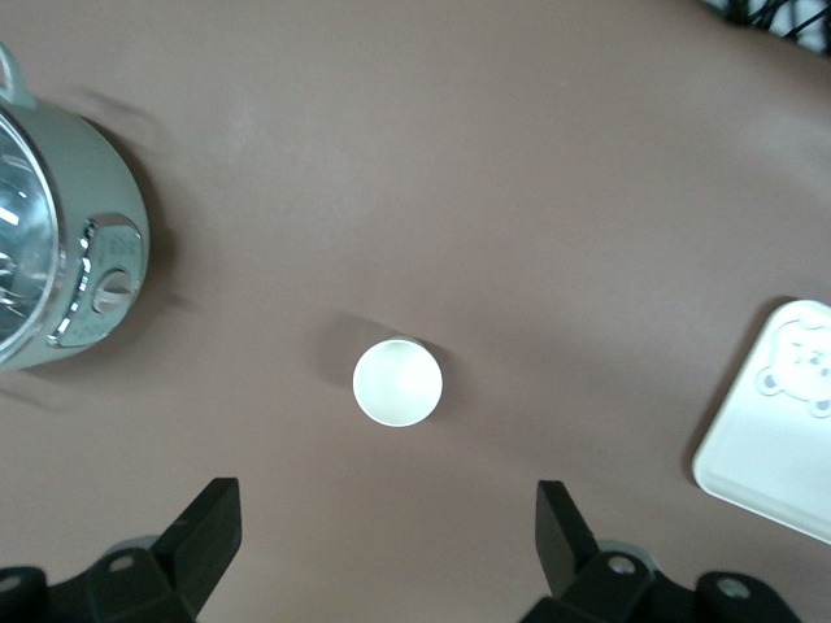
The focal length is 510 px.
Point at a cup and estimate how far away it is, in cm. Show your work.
Position in the image: (399, 382)
Endpoints: (352, 382), (442, 382)
Size in the image = 442 - 352 = 90 px
Physical size ≈ 7.8 cm
Depth = focal length * physical size / size in the image = 510 * 7.8 / 90 = 44.2 cm
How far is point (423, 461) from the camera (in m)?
0.531
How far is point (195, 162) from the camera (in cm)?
49.0
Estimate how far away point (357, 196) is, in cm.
49.4
